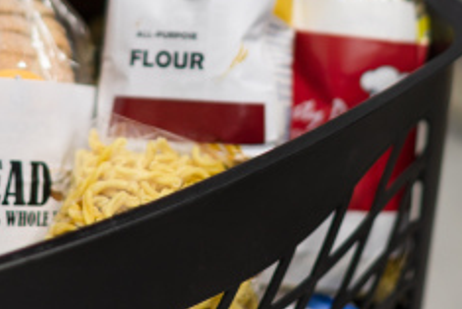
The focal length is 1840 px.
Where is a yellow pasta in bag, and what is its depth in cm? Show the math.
Pixel: (142, 185)
Edges: (89, 148), (256, 294)
Apparent size = √((256 - 89)² + (294 - 148)²) = 222 px
Physical size ≈ 12.2 cm
Depth = focal length × physical size / apparent size = 1840 × 12.2 / 222 = 101.1 cm
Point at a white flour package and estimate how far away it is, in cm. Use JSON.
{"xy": [199, 12], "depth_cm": 110.4}
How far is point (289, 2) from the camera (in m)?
1.140
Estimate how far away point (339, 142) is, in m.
0.941
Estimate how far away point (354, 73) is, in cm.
112.3
